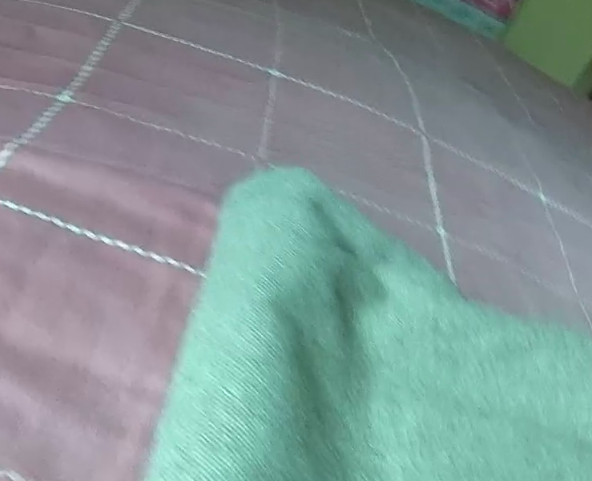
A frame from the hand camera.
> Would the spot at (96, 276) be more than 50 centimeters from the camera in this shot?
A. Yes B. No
B.
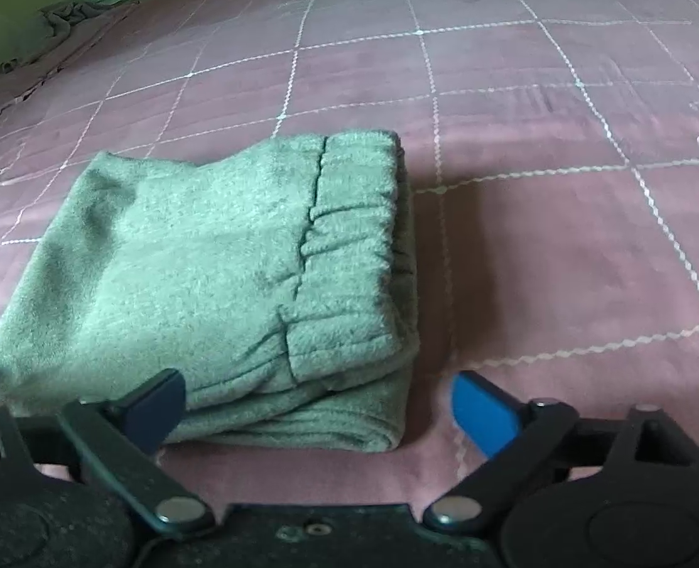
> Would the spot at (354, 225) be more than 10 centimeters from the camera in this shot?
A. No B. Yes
B.
